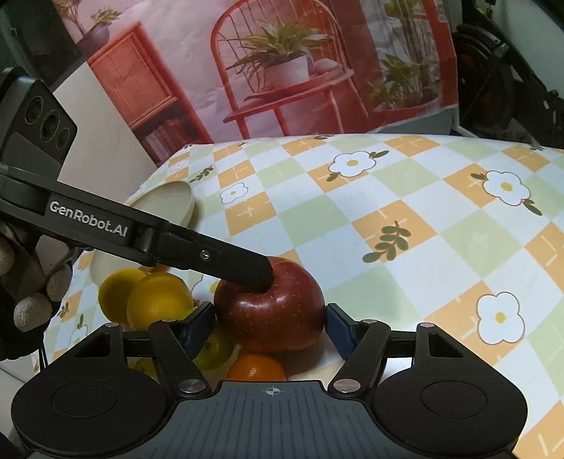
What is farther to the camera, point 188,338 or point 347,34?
point 347,34

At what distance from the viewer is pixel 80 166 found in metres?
0.980

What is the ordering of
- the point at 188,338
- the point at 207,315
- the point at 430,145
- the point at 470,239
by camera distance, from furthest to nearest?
the point at 430,145 > the point at 470,239 > the point at 207,315 > the point at 188,338

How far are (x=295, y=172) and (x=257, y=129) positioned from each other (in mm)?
573

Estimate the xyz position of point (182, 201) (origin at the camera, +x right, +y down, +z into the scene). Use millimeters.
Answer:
(-124, -64, 356)

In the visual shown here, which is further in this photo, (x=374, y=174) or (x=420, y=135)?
(x=420, y=135)

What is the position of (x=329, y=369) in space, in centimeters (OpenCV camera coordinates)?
(3.8, 7.8, 15.2)

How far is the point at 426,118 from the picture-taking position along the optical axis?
33.20 inches

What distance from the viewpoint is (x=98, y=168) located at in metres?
1.014

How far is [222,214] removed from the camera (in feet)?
1.045

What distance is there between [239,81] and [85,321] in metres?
0.739

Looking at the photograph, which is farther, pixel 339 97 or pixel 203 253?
pixel 339 97

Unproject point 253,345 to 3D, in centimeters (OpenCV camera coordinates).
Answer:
(-0.8, 5.0, 12.6)

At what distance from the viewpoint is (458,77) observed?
28.43 inches

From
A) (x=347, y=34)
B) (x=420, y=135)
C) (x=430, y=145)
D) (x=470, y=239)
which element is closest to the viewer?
(x=470, y=239)

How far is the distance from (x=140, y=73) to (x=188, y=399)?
845 millimetres

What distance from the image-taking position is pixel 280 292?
12.3 centimetres

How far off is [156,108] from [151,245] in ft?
2.557

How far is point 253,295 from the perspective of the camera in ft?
0.407

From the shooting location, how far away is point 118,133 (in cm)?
93.7

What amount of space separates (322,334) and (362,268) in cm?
6.0

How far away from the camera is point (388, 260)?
0.611 ft

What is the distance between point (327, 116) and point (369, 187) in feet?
2.235
